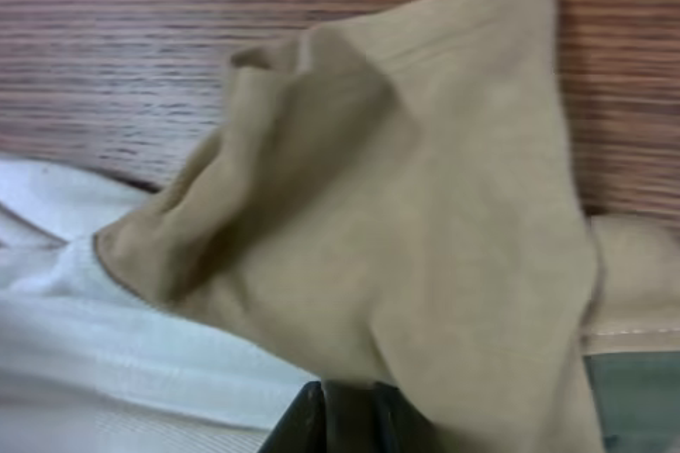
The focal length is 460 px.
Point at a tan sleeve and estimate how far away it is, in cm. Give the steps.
Pixel: (655, 314)
Opposite edges: (654, 223), (659, 351)
Size in the image = sqrt((659 - 654)^2 + (351 - 223)^2) = 128 px
Real size ≈ 2.5 cm
Depth = focal length * real size / size in the image = 460 * 2.5 / 128 = 9.0 cm
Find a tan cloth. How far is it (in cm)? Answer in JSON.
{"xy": [361, 232], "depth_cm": 9.7}
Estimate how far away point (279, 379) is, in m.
0.101
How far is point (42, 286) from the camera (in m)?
0.109
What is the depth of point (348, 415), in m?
0.096
